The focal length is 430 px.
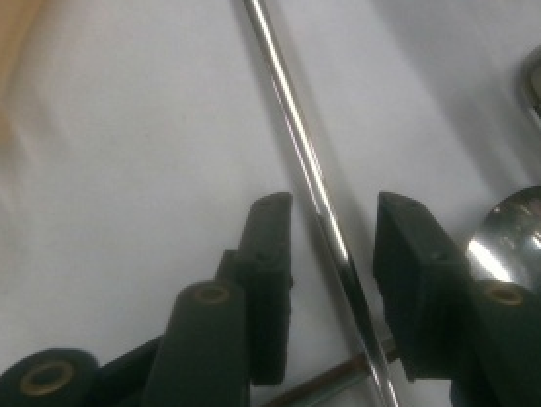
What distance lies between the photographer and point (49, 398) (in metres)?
0.05

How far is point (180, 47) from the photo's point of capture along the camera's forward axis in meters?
0.12

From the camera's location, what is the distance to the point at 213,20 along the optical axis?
0.411 ft

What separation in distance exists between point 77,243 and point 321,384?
76 millimetres

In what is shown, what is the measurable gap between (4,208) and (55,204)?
1.4 cm

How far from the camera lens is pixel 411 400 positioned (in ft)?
0.36

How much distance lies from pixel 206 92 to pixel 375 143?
0.167 feet

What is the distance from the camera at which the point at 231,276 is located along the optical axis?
75mm

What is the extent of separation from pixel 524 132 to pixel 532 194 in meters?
0.02

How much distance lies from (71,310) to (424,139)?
0.11 meters

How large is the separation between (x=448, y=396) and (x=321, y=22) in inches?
4.34

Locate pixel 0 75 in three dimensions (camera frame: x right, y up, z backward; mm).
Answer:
(-71, 34, -115)

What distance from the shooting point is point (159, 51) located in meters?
0.12

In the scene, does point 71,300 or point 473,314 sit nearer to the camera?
point 473,314

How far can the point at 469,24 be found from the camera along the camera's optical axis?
4.83 inches

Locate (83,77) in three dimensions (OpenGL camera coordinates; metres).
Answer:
(-0.054, 0.036, -0.125)

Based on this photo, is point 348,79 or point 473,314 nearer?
point 473,314

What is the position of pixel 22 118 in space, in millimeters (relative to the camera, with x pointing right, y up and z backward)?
(-70, 24, -124)

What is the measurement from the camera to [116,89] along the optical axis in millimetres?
124

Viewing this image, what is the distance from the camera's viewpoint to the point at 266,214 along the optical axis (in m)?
0.09
